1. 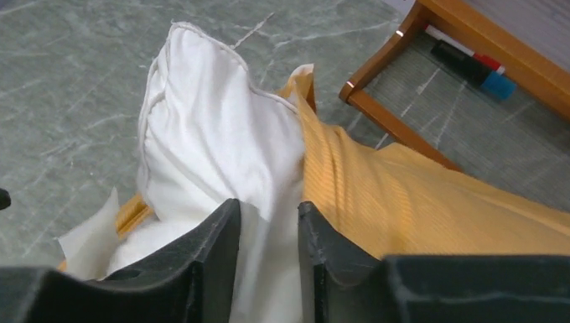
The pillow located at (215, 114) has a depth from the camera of 7.2 inches.
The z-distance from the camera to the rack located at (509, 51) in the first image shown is 11.5 inches.
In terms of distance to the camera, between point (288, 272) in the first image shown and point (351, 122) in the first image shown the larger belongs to point (351, 122) in the first image shown.
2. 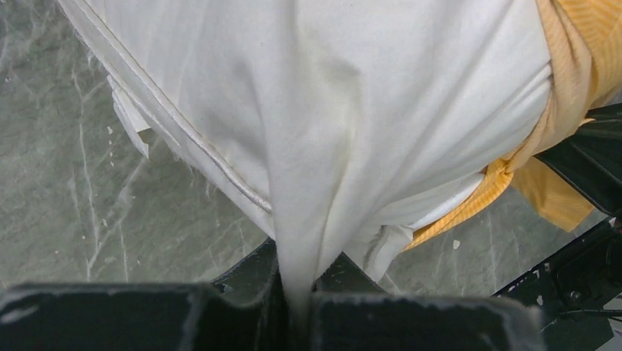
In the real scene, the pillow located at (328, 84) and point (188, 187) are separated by 11.0 inches, point to point.
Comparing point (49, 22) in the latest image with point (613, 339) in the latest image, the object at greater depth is point (613, 339) in the latest image.
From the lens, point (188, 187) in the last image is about 13.4 inches away.
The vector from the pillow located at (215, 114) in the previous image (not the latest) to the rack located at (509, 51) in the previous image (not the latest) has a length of 9.9 inches.
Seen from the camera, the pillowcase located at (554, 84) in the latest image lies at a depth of 5.2 inches.
